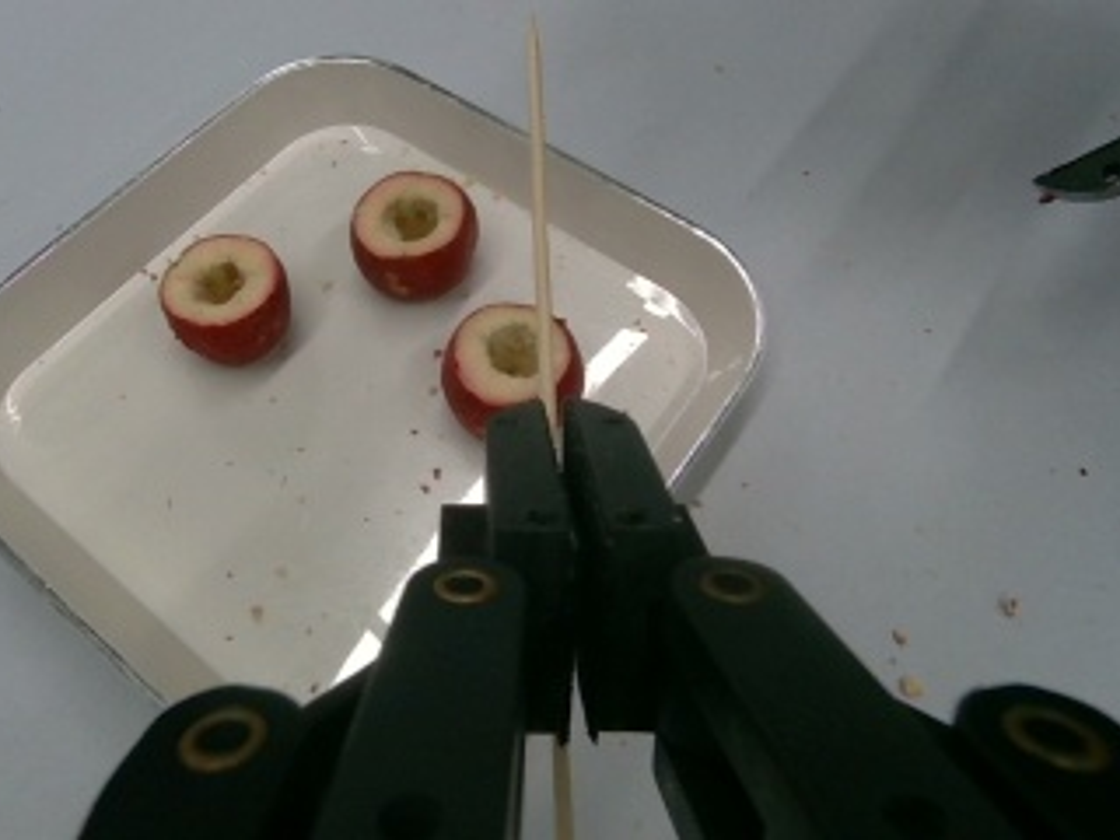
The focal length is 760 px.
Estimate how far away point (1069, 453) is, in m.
0.17
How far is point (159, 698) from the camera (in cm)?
13.6
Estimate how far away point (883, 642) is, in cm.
15.4
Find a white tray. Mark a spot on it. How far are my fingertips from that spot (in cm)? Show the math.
Where the fingertips would meet: pixel (541, 470), depth ≈ 11.4 cm
White tray: pixel (211, 498), depth ≈ 16.8 cm
Ahead = object depth - fingertip depth = 16.8 - 11.4 = 5.4 cm
Right of the fingertips ≈ -6.8 cm
Down from the fingertips ≈ 1.0 cm
Distance = √(ahead² + right² + down²) = √(5.4² + (-6.8)² + 1.0²) = 8.7 cm
